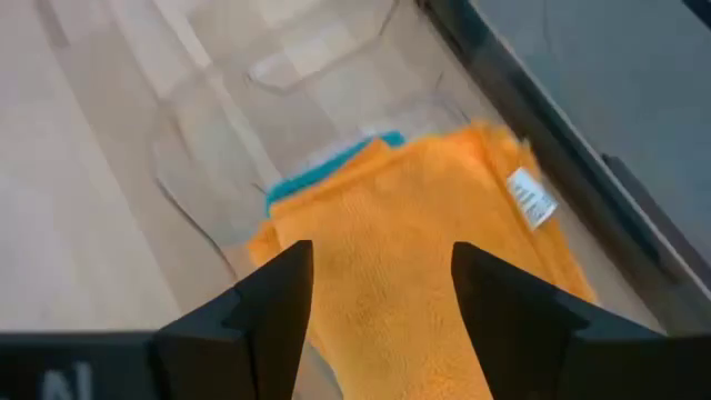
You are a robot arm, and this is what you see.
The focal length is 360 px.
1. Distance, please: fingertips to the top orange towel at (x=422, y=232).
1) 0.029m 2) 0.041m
1
